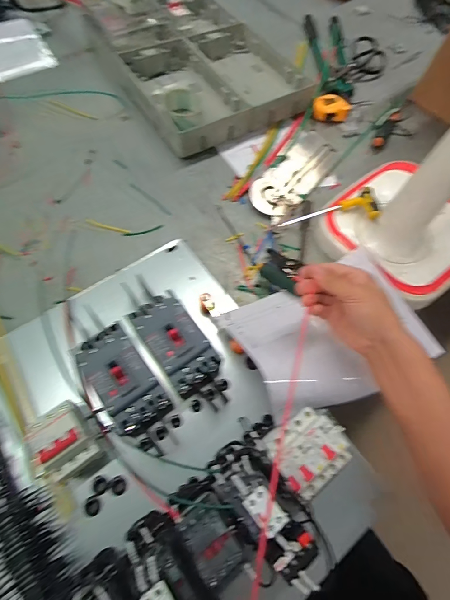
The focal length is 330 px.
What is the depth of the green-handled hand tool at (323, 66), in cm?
87.0
